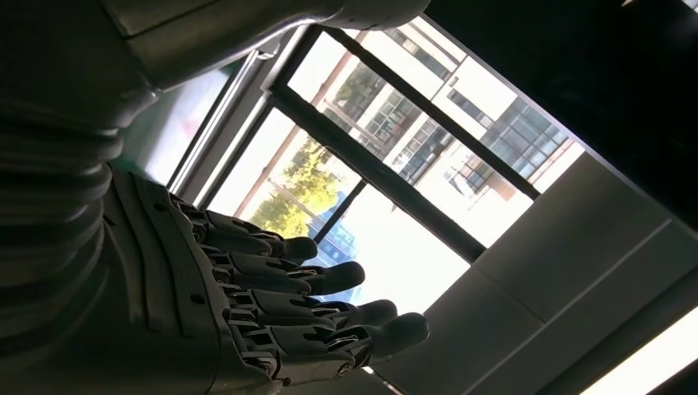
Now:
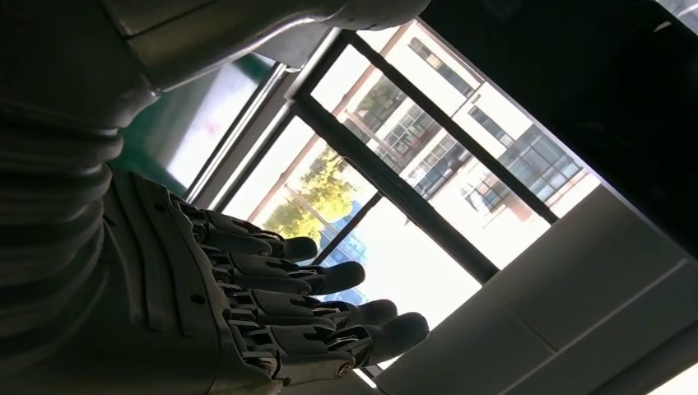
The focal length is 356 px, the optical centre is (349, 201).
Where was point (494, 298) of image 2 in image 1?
[483, 276]
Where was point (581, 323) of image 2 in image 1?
[567, 295]
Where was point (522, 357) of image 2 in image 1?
[513, 332]
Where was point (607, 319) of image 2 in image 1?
[591, 289]
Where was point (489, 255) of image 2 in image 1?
[475, 235]
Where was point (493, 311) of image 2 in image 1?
[483, 290]
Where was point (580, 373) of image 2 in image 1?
[569, 342]
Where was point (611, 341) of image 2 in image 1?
[597, 309]
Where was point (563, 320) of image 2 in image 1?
[550, 293]
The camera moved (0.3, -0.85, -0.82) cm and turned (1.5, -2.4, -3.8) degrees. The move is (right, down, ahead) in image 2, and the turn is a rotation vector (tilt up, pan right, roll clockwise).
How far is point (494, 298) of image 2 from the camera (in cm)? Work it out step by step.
Same point in image 1: (483, 276)
Lens distortion: small
With the camera's turn undone = (483, 276) rotated by (-1.5, 2.4, 3.8) degrees = (495, 297)
Parallax in x = 495 - 494 = 1 px, too small to triangulate
Estimated depth ~ 242.5 cm
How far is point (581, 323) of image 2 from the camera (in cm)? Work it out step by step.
Same point in image 1: (567, 295)
Lens distortion: small
With the camera's turn undone = (567, 295) rotated by (-1.5, 2.4, 3.8) degrees = (583, 323)
Parallax in x = 583 - 581 = 2 px, too small to triangulate
Estimated depth ~ 228.9 cm
